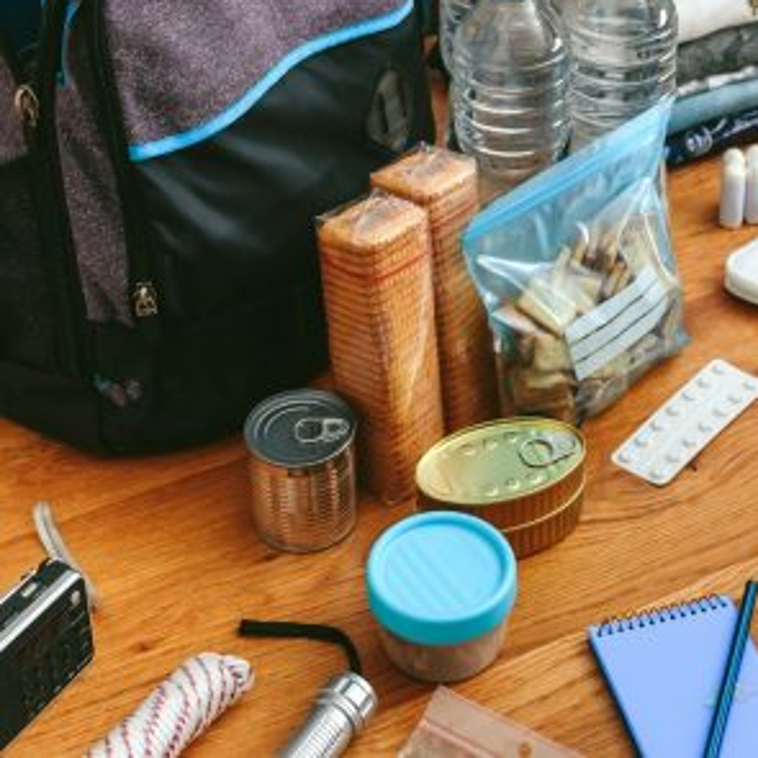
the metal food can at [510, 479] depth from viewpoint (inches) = 67.1
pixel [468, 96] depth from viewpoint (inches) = 76.0
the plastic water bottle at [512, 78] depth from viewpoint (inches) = 74.2
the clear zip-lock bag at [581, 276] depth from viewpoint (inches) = 69.9
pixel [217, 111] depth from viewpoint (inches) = 67.8
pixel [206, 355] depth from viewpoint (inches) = 69.9
